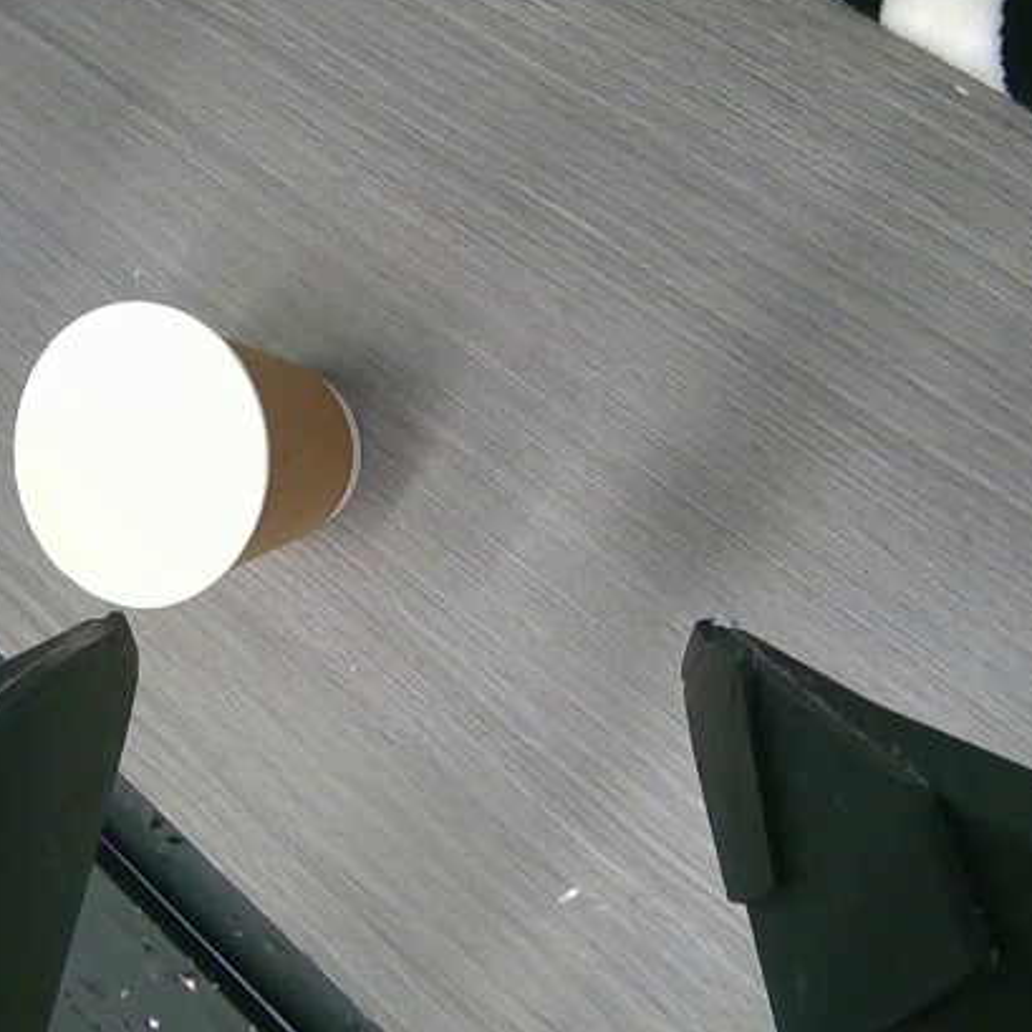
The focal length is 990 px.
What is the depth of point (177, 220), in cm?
38.0
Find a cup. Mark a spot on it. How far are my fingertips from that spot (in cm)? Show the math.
Where the fingertips would meet: at (409, 648), depth ≈ 14.9 cm
Cup: at (180, 452), depth ≈ 27.9 cm
Ahead = object depth − fingertip depth = 27.9 − 14.9 = 13.0 cm
Right of the fingertips ≈ -6.7 cm
Down from the fingertips ≈ -3.9 cm
Total distance = √(ahead² + right² + down²) = √(13.0² + (-6.7)² + (-3.9)²) = 15.1 cm
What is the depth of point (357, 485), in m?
0.361
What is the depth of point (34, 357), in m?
0.411
